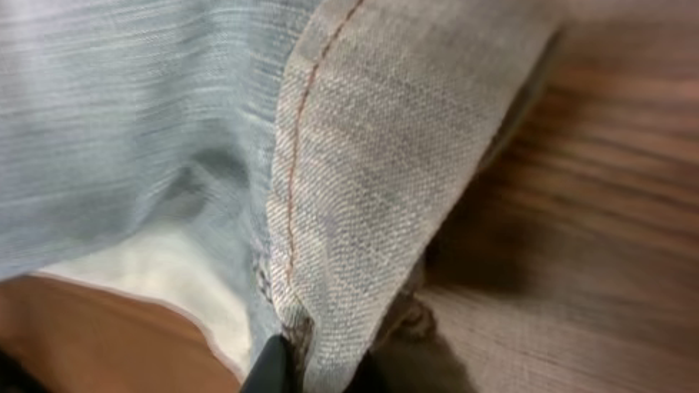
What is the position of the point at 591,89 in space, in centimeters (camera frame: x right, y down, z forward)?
(7.8, -3.5, 15.5)

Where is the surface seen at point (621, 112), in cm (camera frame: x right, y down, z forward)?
(8.6, -2.7, 15.3)

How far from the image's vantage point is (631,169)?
0.156 meters

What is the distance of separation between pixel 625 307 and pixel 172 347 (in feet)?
0.903

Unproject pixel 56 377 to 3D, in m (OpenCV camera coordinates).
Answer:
(-0.292, 0.182, 0.440)

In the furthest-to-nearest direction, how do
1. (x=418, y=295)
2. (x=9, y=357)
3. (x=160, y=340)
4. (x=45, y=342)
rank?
(x=9, y=357), (x=45, y=342), (x=160, y=340), (x=418, y=295)

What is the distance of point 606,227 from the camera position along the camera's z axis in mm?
164

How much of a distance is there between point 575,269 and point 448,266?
0.047 m

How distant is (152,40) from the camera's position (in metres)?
0.163

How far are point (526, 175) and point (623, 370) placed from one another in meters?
0.079

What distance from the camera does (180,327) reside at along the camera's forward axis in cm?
30.5

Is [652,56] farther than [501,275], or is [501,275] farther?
[501,275]

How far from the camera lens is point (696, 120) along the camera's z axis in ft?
0.474

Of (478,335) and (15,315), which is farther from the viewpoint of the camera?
(15,315)

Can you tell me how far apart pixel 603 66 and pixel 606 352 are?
0.101 metres

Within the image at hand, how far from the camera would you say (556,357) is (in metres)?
0.185

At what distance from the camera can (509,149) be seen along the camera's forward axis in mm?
173

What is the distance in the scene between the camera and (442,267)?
0.199 meters

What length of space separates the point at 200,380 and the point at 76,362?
177mm

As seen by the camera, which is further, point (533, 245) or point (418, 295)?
point (418, 295)

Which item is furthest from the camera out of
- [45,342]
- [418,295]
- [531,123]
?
[45,342]

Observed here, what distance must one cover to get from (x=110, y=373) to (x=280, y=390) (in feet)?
1.252

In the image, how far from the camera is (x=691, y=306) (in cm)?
15.8
